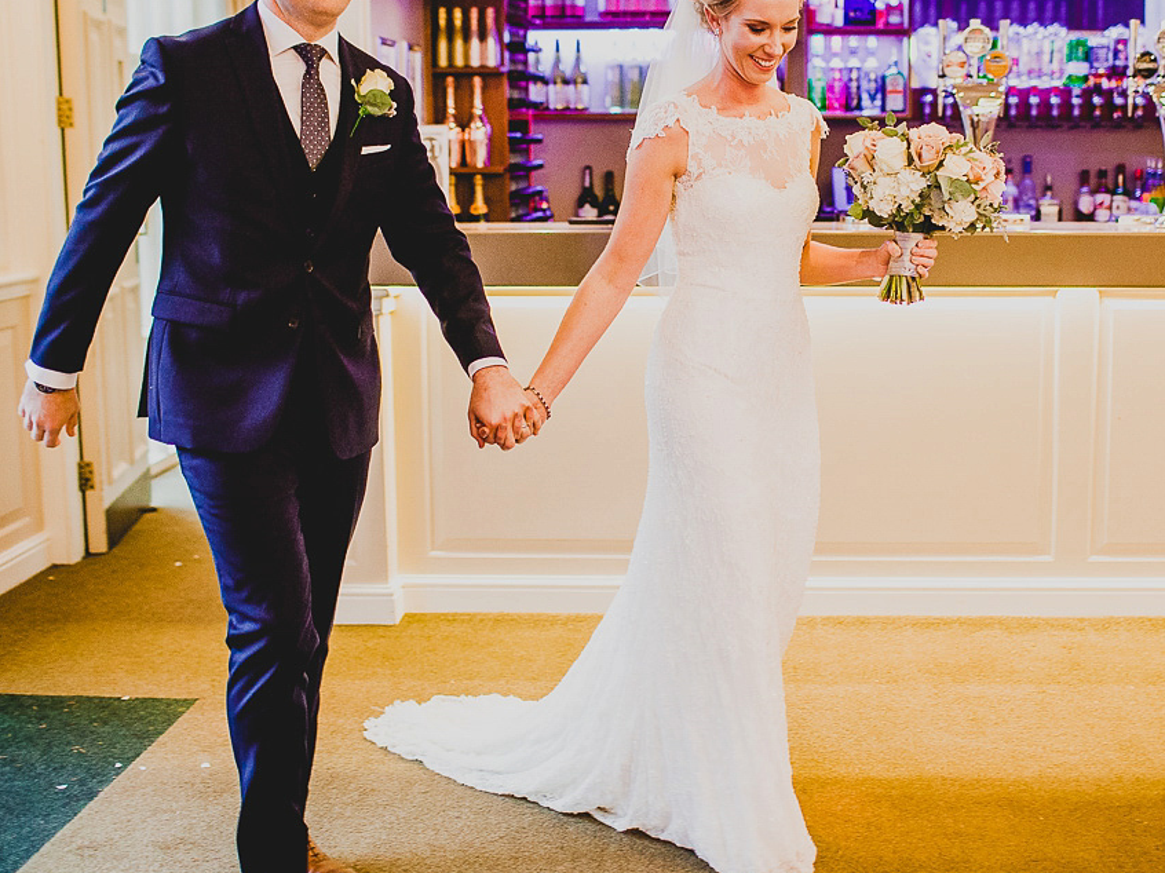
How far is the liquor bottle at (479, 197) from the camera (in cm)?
700.0
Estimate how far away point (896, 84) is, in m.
7.566
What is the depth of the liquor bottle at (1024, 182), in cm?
791.0
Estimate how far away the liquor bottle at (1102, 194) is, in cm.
789.5
